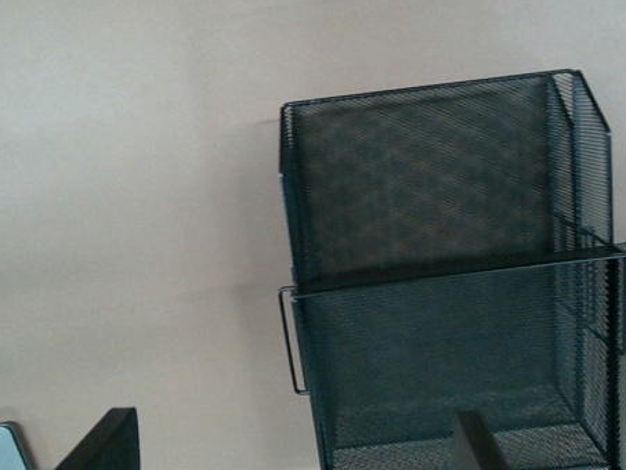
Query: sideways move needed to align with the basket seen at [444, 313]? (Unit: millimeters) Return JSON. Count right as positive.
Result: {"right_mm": 124}
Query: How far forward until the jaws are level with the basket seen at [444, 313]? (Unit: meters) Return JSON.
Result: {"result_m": 0.372}
